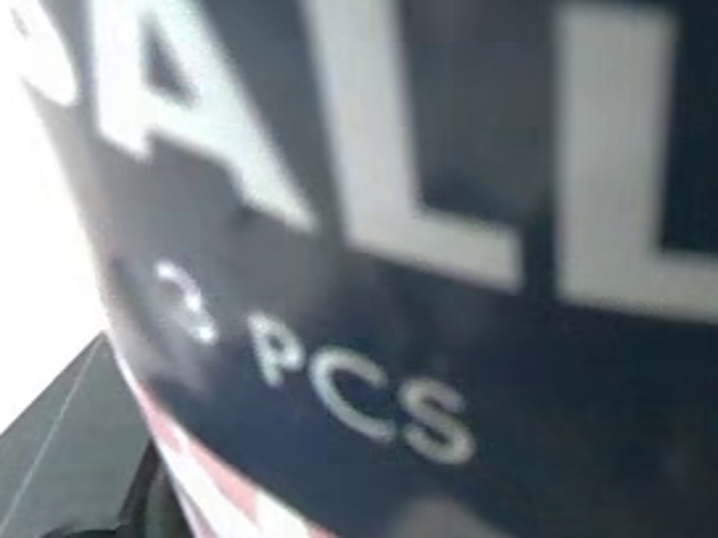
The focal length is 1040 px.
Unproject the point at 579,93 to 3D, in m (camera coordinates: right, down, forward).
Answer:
(0.010, -0.008, 0.047)

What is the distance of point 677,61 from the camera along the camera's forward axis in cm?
4.5

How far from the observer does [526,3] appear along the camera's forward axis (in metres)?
0.046

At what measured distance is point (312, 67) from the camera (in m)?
0.053

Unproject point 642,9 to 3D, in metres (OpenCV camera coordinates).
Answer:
(0.012, -0.011, 0.044)

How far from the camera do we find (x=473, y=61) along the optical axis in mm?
48

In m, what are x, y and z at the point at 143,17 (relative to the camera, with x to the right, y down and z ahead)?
(-0.011, -0.014, 0.057)

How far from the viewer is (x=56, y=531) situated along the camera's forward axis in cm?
6.5

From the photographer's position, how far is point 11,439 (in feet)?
0.232

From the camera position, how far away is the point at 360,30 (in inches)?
1.98

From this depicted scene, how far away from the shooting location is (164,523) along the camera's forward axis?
6.8 cm

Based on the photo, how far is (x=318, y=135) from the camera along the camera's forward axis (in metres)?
0.055
